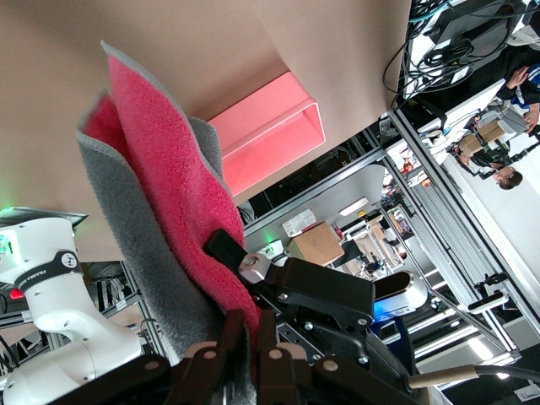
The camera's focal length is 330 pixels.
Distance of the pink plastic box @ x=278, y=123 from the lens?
around 728 millimeters
